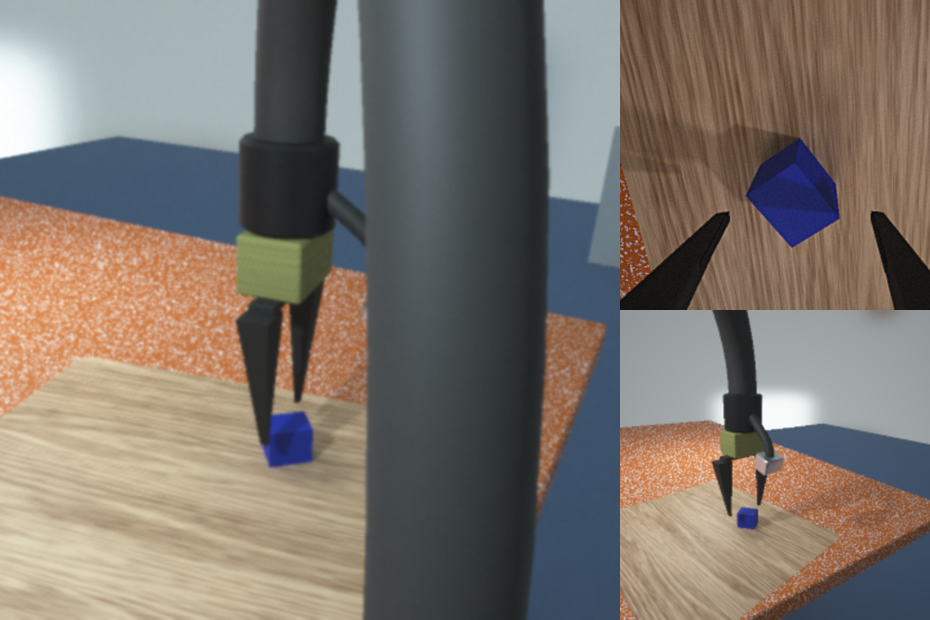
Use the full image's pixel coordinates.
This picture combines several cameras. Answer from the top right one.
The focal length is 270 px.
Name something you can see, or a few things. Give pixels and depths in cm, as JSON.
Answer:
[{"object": "block", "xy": [794, 193], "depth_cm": 11.8}]

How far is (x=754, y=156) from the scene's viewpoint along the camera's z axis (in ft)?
0.482

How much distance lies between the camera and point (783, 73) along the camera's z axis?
12.6cm

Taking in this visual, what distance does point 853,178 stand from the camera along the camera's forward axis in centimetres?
14.3

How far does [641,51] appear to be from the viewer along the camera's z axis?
0.436 feet

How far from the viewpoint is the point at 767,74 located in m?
0.127

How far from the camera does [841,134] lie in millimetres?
134
